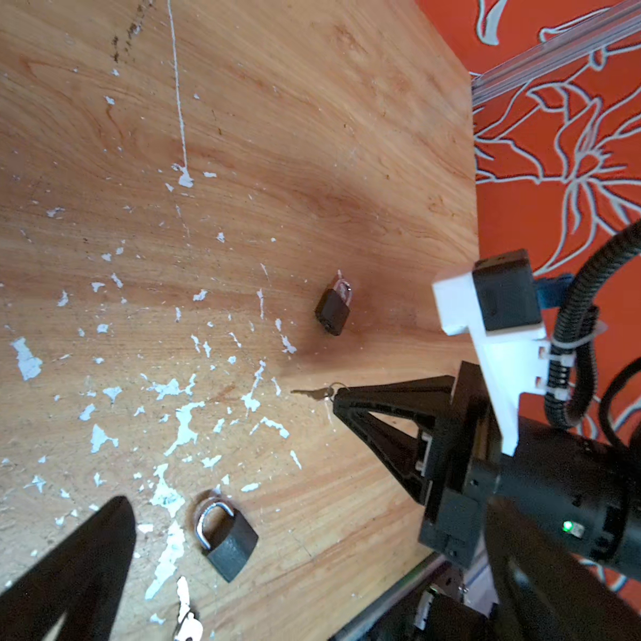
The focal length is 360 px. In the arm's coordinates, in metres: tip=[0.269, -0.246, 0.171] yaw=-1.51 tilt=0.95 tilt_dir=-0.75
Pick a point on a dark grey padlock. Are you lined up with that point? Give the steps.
Dark grey padlock: pixel (228, 557)
Going straight down, the gripper lands at: (104, 431)
Gap right in the image ≈ 0.077 m
Gap up in the image ≈ -0.085 m
Image right, in the arm's axes = (cos(yaw), sin(yaw)) = (cos(-1.51), sin(-1.51)) = (0.061, -0.998)
Image up, in the arm's axes = (-sin(yaw), cos(yaw)) = (0.998, 0.061)
Move = gap right × image right + gap up × image up = 0.077 × (0.061, -0.998) + (-0.085) × (0.998, 0.061) = (-0.080, -0.082) m
New position = tip + move = (0.269, -0.246) + (-0.080, -0.082) = (0.189, -0.328) m
Distance to move = √((-0.080)² + (-0.082)²) = 0.115 m
Lined up (within 0.02 m)? 0.115 ≥ 0.02, so no
